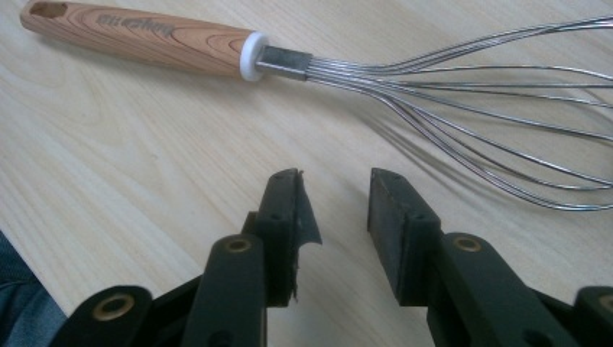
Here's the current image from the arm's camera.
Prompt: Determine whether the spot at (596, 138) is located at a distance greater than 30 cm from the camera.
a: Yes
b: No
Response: b

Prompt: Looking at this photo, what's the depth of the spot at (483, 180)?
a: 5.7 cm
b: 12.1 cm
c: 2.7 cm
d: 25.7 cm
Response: b

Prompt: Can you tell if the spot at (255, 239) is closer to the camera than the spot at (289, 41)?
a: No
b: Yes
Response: b

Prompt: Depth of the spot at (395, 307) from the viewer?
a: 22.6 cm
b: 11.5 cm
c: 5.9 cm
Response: b

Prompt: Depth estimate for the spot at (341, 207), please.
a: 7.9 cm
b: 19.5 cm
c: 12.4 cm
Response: c

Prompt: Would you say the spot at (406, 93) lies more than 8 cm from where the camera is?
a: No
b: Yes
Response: b

